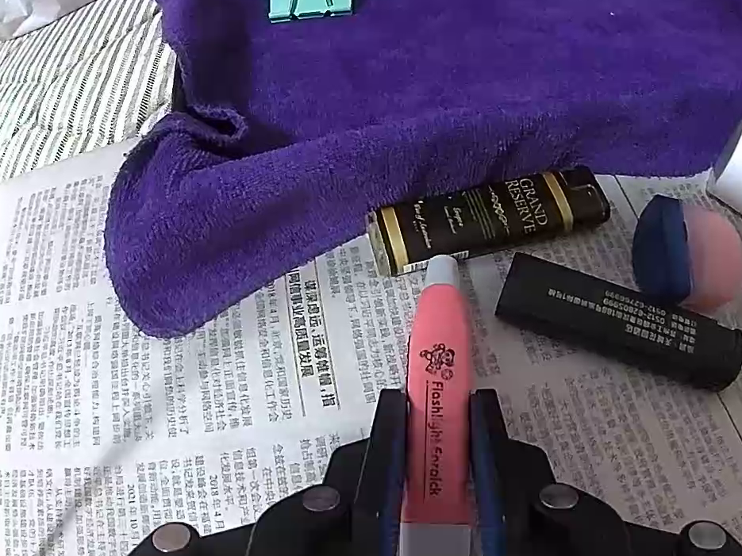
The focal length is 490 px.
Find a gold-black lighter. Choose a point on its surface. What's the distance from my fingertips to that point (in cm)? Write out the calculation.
Where the fingertips would meet: pixel (434, 407), depth ≈ 13.1 cm
Gold-black lighter: pixel (490, 222), depth ≈ 14.9 cm
Ahead = object depth - fingertip depth = 14.9 - 13.1 = 1.8 cm
Right of the fingertips ≈ 1.7 cm
Down from the fingertips ≈ -5.3 cm
Distance = √(ahead² + right² + down²) = √(1.8² + 1.7² + (-5.3)²) = 5.8 cm
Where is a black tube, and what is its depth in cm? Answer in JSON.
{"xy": [617, 321], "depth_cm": 13.2}
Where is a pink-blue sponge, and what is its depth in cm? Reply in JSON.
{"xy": [681, 256], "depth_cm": 13.6}
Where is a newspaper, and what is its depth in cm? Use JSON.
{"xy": [189, 364], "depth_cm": 13.1}
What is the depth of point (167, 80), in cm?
19.7
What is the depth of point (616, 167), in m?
0.17
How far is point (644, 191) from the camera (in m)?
0.17
